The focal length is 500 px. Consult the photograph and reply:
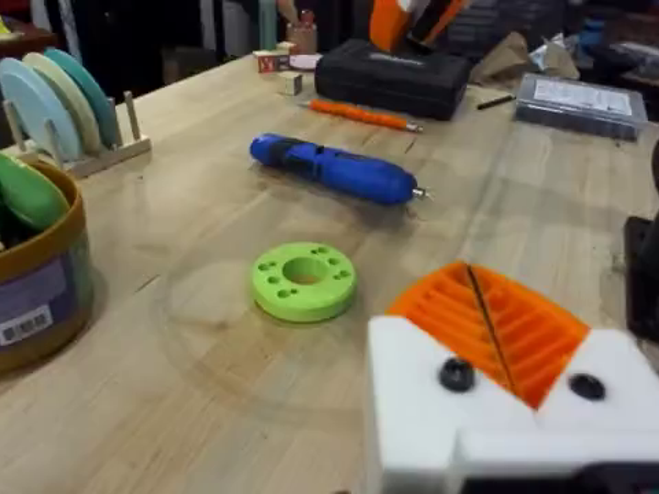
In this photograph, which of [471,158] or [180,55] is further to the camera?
[180,55]

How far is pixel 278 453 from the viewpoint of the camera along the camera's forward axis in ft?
1.005

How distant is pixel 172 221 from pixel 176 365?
0.630 ft

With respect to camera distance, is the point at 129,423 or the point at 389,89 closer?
the point at 129,423

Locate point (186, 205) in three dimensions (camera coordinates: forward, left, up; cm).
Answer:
(53.4, 15.1, 4.4)

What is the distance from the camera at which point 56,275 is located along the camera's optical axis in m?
0.329

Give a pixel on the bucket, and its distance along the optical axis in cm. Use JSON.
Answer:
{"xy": [8, 294], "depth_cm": 30.6}

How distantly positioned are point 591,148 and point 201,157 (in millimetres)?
554

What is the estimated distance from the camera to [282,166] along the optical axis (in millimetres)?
595

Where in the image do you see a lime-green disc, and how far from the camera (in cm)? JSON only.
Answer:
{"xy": [304, 280], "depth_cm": 43.4}

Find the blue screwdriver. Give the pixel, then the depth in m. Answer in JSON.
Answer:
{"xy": [331, 169], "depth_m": 0.552}

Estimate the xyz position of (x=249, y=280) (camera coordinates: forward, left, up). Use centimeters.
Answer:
(43.8, 7.0, -2.9)

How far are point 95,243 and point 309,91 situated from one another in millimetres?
496

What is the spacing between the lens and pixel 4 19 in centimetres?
150.3

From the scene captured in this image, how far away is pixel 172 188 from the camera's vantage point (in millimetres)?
562

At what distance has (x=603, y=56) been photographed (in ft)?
4.497

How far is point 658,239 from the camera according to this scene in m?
0.438

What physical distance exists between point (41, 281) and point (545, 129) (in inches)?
28.42

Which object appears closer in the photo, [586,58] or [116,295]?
[116,295]

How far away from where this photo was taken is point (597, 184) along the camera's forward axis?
0.631 metres
